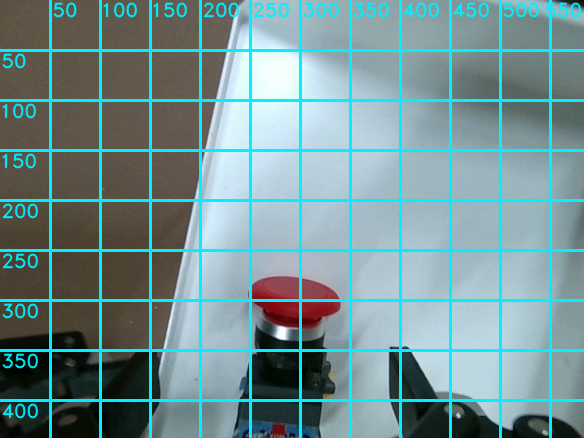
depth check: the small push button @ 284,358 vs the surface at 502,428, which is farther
The small push button @ 284,358.
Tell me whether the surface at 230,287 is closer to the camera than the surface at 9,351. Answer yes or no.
Yes.
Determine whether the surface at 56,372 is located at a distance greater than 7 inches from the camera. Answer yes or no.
Yes.
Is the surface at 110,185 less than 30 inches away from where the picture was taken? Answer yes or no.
Yes.
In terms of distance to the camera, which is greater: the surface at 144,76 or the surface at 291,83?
The surface at 144,76.
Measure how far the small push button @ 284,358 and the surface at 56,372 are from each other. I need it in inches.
7.2 inches.
